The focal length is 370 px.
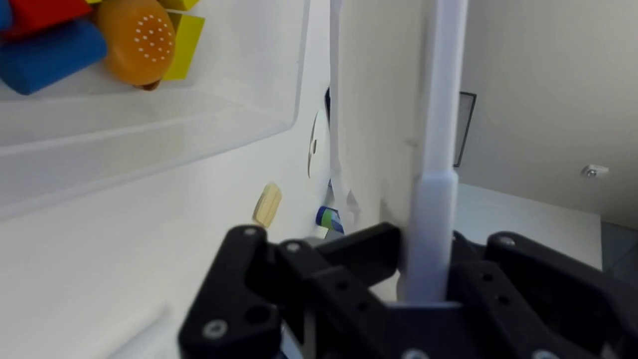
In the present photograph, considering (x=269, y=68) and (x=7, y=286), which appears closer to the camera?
(x=7, y=286)

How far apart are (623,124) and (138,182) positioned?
2.943m

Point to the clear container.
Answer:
[249, 116]

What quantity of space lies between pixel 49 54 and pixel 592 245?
3636 millimetres

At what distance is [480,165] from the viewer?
3.076 meters

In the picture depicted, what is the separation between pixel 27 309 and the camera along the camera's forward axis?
0.915 feet

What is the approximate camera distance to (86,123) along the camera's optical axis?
11.04 inches

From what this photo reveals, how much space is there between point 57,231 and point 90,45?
140 mm

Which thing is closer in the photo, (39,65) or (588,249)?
(39,65)

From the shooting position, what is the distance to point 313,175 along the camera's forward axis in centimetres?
77.6

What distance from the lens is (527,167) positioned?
291.0 centimetres

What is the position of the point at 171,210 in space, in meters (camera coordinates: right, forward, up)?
(-0.160, 0.391, -0.032)

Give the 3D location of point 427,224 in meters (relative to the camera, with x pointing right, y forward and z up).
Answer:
(0.034, 0.118, -0.014)

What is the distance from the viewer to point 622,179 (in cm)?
267.9

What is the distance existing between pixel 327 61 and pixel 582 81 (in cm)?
225.8

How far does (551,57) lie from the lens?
7.211ft

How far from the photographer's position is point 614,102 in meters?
2.272

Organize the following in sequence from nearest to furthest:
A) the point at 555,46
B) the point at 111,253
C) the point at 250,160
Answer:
1. the point at 111,253
2. the point at 250,160
3. the point at 555,46
